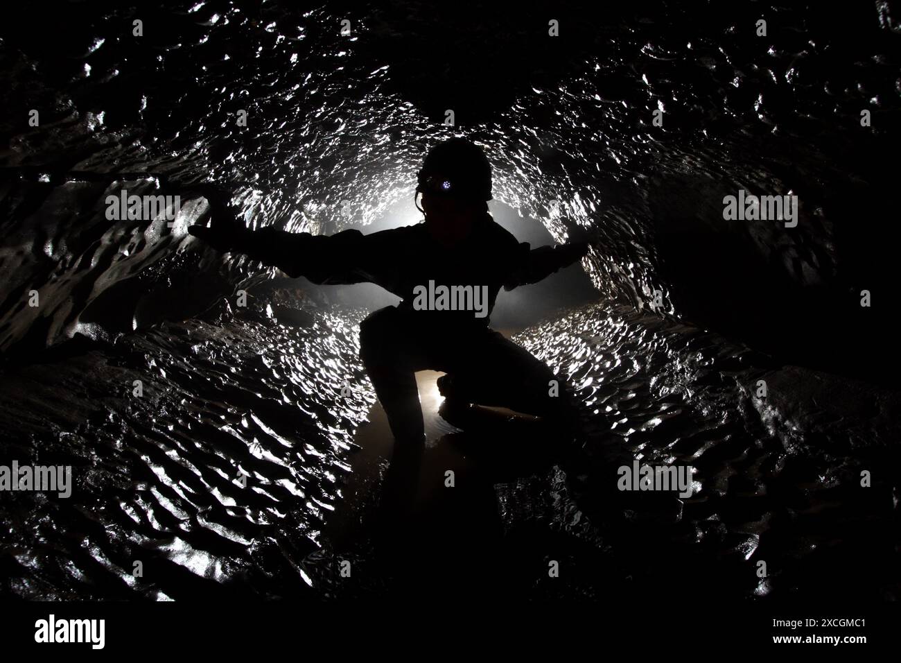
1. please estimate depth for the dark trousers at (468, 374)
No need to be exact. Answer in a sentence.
The dark trousers at (468, 374) appears at a camera distance of 1.7m.
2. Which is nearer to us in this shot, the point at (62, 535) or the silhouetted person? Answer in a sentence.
In this photo, of the point at (62, 535) and the silhouetted person, the one closer to the camera is the point at (62, 535).
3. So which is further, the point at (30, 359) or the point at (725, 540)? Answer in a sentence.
Measured from the camera, the farther of the point at (30, 359) and the point at (725, 540) is the point at (30, 359).
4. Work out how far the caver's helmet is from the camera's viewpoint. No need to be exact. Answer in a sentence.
From where the picture was taken, the caver's helmet is about 1.5m away.
